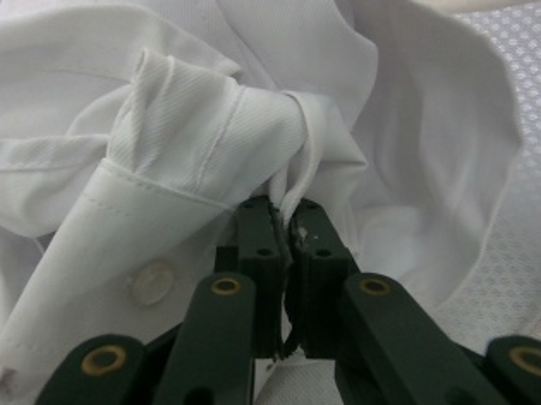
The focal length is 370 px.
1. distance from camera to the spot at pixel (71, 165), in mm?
In this image, the depth of the spot at pixel (71, 165) is roughly 116 mm.
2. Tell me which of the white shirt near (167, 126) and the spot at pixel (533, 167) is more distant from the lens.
Of the white shirt near (167, 126) and the spot at pixel (533, 167), the more remote from the camera is the spot at pixel (533, 167).
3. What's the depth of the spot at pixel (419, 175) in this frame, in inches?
Relative to the camera, the spot at pixel (419, 175) sits at a depth of 5.9 in.
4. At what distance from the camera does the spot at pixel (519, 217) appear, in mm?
The spot at pixel (519, 217) appears at a camera distance of 140 mm.
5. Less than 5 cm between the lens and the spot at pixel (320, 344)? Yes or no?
No.
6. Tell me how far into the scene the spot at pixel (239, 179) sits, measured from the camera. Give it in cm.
The depth of the spot at pixel (239, 179) is 10.4 cm.
